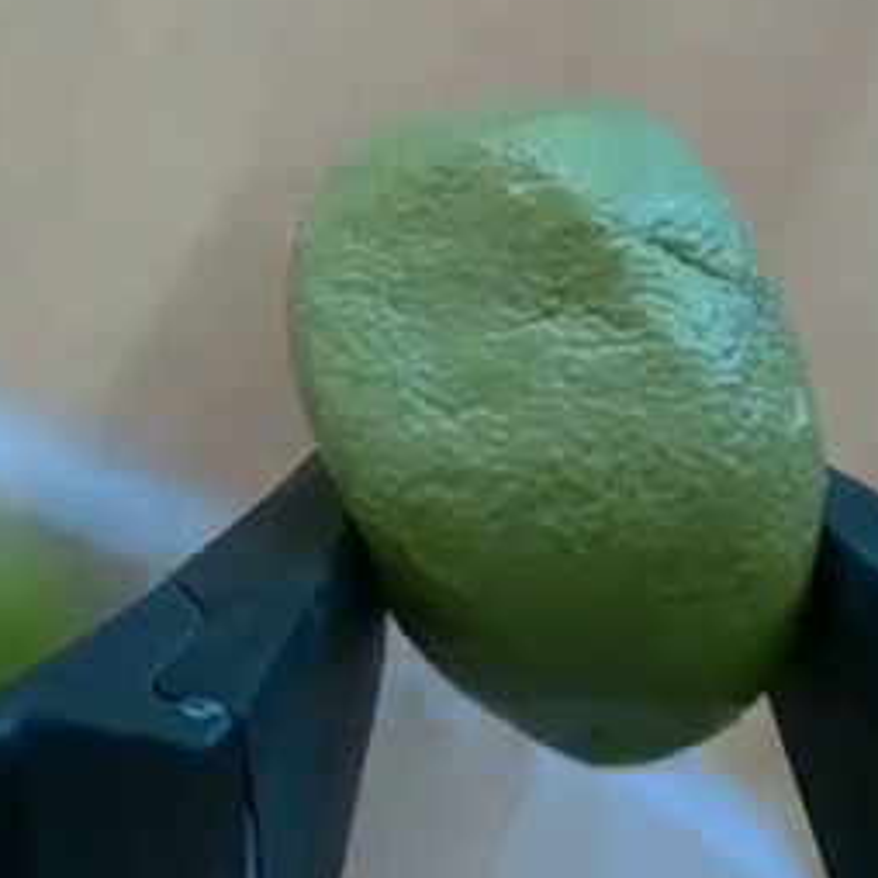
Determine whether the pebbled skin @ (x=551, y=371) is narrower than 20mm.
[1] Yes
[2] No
[2]
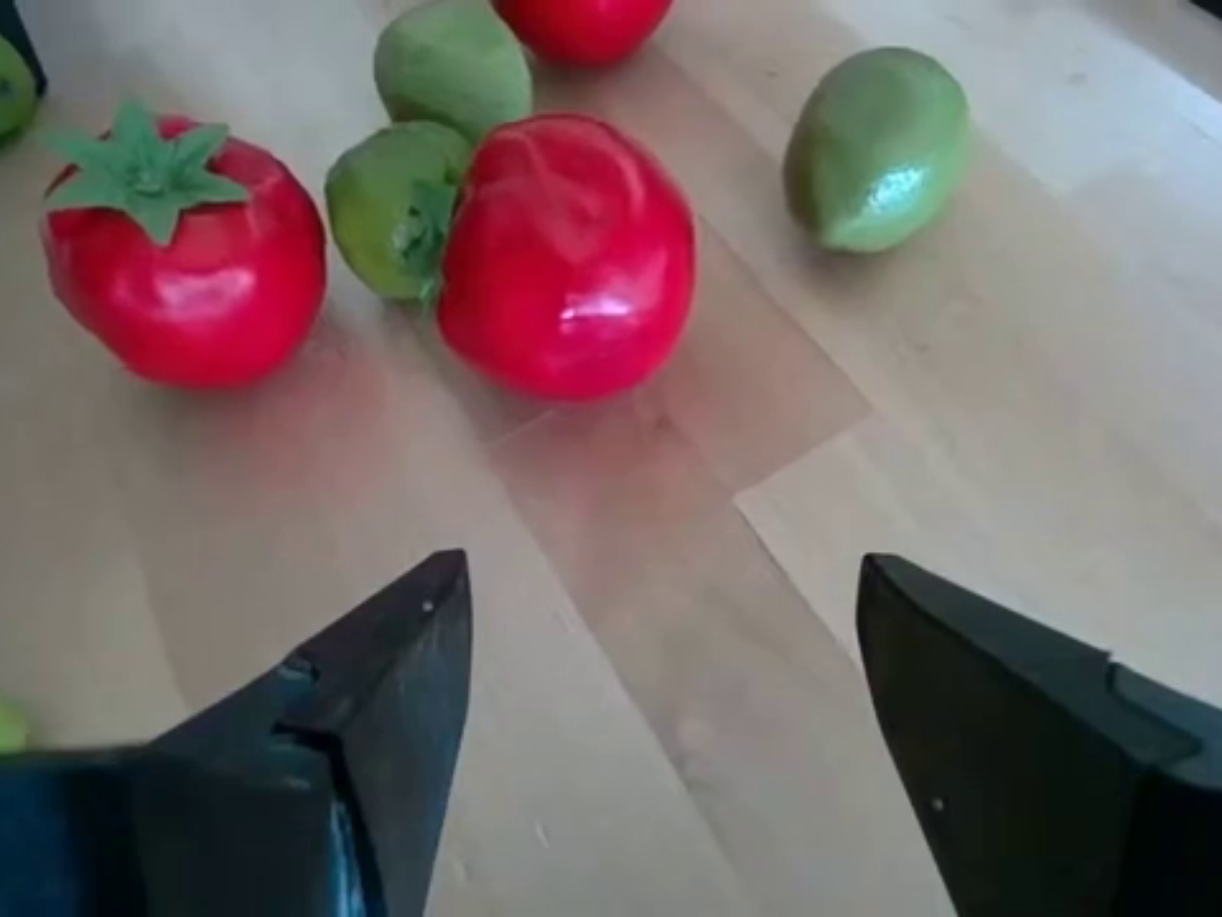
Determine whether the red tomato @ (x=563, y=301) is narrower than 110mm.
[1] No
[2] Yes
[2]
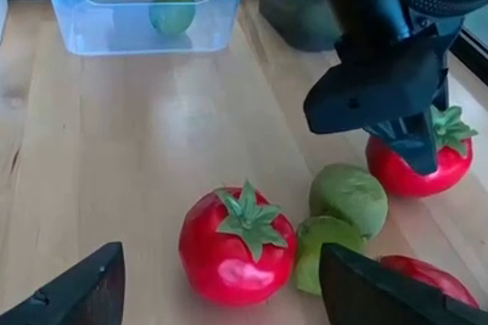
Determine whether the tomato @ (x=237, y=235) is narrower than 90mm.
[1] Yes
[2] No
[1]
